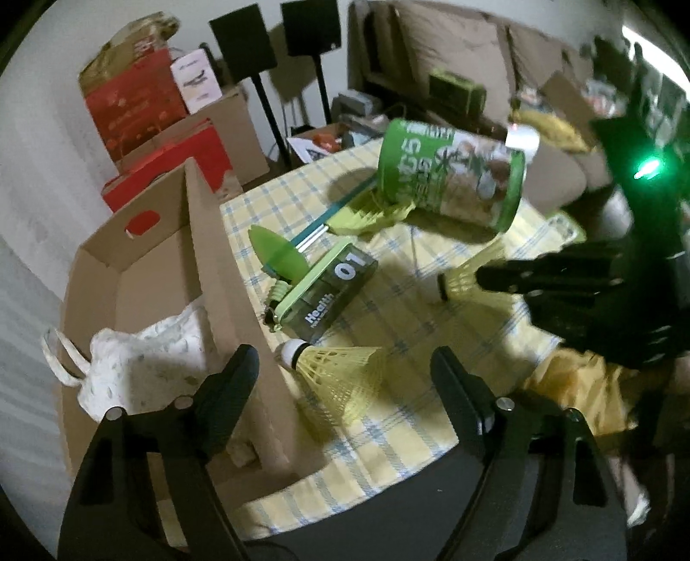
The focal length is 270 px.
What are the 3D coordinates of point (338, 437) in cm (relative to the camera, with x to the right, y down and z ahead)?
(-0.4, 12.1, 17.8)

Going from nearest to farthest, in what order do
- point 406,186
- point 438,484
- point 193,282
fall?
point 438,484 < point 406,186 < point 193,282

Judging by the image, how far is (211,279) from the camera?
0.528 ft

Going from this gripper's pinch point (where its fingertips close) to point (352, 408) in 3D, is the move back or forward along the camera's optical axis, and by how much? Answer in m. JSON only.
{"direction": "forward", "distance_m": 0.036}

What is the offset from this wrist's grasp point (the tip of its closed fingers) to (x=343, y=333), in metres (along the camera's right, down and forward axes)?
(0.001, 0.013, 0.099)

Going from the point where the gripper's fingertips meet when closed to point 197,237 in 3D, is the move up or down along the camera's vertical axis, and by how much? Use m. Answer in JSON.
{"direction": "up", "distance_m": 0.068}

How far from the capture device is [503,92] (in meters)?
0.748

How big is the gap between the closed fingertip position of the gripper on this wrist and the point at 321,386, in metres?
0.060

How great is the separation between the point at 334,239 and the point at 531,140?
69.8cm

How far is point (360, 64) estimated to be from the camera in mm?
826

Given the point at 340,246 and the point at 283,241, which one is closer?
the point at 340,246

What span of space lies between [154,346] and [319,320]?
0.477ft

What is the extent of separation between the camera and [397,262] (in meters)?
0.263

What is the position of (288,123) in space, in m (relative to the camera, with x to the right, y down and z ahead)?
(-0.228, -0.651, 0.964)

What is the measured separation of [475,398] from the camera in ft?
0.235

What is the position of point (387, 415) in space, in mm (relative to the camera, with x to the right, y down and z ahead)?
(34, 105, 183)

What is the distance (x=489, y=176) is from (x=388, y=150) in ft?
0.334

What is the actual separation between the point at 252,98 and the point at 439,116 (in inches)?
27.47

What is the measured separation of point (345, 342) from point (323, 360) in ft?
0.145

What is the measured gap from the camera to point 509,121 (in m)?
0.799

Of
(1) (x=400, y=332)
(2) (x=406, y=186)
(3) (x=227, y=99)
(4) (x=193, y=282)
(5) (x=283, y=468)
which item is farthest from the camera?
(3) (x=227, y=99)

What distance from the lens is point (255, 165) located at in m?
0.663

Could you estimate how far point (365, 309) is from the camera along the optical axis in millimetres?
239

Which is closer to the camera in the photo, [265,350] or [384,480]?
[384,480]

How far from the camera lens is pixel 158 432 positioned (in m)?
0.055

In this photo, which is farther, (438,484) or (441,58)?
(441,58)

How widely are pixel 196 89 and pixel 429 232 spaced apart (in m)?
0.636
